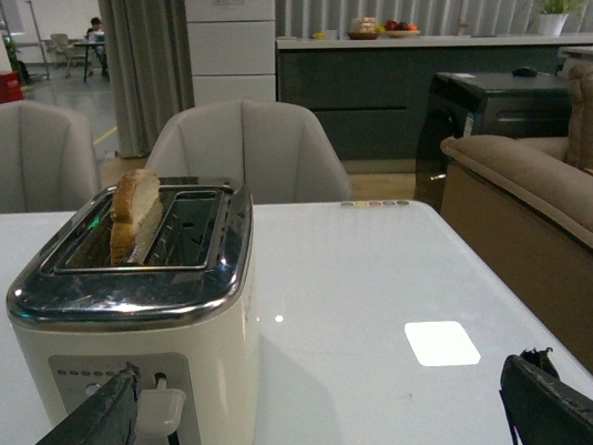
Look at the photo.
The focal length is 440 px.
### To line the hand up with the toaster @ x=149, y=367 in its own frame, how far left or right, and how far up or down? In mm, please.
The sideways and vertical offset from the gripper's axis to the toaster @ x=149, y=367 is 76 mm to the left and 107 mm down.

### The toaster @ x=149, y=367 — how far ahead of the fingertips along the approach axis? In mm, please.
Still 118 mm.

